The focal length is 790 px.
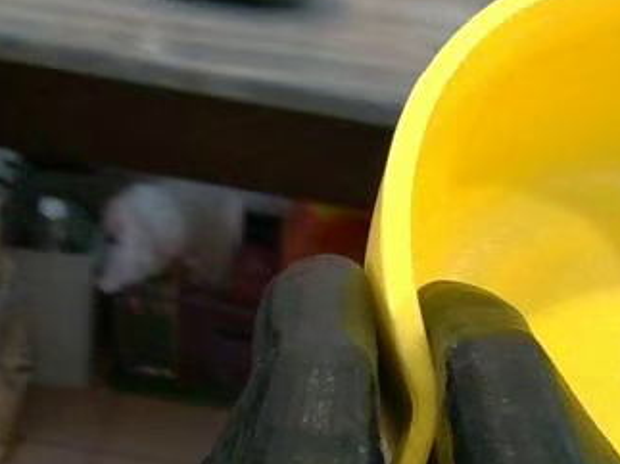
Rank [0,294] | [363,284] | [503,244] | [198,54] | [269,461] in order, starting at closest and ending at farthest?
1. [269,461]
2. [363,284]
3. [503,244]
4. [198,54]
5. [0,294]

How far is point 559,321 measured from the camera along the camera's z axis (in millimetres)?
134

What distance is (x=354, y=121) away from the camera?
480 mm

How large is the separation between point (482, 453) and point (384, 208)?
1.29 inches

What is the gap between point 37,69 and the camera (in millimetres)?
484

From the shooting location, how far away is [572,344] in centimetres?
13.3

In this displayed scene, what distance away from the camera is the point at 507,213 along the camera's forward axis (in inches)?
5.26

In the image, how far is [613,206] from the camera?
141mm

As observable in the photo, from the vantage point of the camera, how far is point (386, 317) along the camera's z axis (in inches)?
3.20

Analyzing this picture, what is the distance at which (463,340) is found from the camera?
7.3 cm

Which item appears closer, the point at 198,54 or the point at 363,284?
the point at 363,284

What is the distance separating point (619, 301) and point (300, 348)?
0.291ft

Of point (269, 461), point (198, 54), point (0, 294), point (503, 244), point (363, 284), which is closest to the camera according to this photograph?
point (269, 461)

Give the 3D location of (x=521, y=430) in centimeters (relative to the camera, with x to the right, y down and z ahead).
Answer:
(1.8, 1.7, 6.3)

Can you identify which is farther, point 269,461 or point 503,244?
point 503,244

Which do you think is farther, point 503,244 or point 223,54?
point 223,54

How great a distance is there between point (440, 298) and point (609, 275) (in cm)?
7.0

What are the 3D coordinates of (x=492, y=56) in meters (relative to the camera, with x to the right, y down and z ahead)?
(0.024, -0.023, 0.101)

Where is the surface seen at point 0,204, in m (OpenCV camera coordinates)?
(-0.425, -0.038, 1.090)

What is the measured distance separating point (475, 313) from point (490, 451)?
0.018m

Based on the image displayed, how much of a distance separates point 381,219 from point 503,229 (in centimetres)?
5.3

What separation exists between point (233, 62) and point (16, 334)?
69.8 centimetres

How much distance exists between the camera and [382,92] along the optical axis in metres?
0.487
